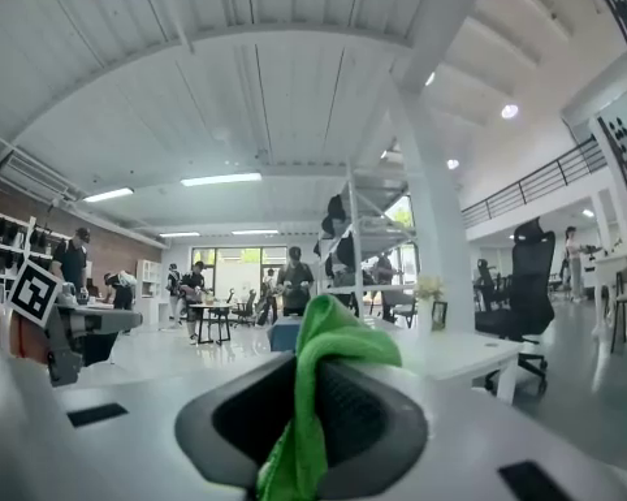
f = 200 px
Is point (334, 137) further back in the scene than point (137, 201)? Answer: nope
Using depth, how far is point (137, 201) from point (334, 137)? Answer: Somewhere around 4.23 m.
distance from point (294, 228) to point (441, 165)? Answer: They're about 4.24 m apart.
Find the depth of point (253, 236). Answer: About 5.32 m from the camera.
In this picture, how far from the camera is point (294, 228)? Answer: Estimated at 5.19 m.
